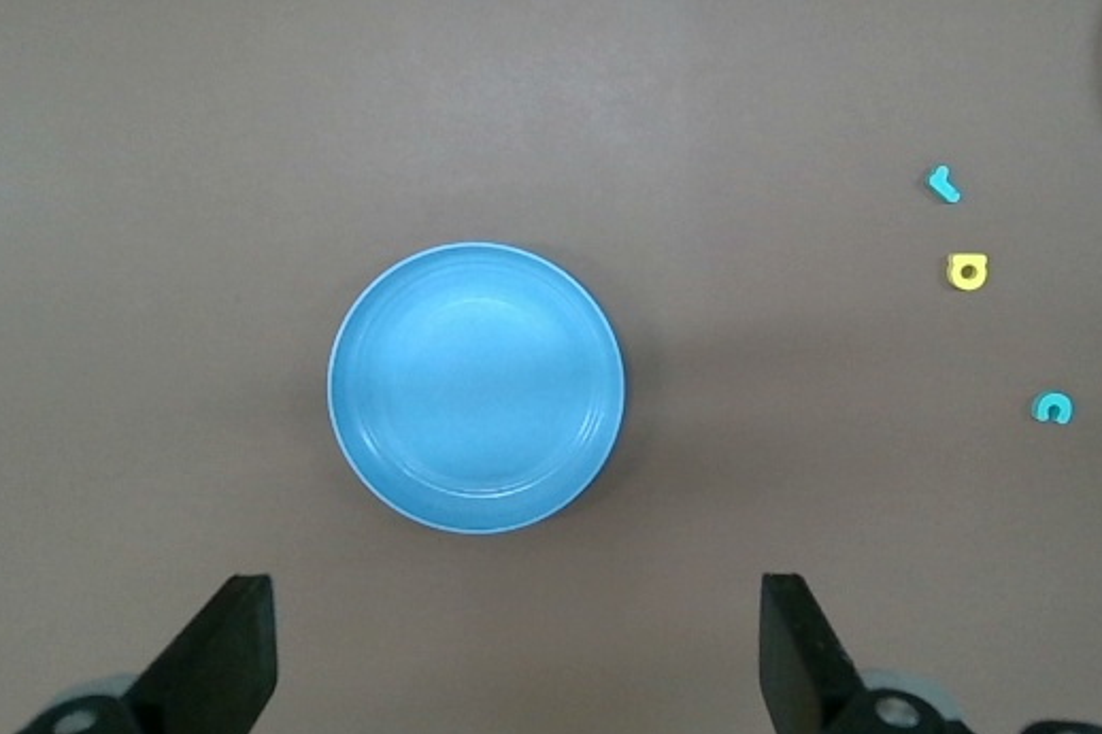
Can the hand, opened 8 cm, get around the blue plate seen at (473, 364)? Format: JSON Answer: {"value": false}
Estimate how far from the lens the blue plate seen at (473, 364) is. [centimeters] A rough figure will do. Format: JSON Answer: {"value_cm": 57}
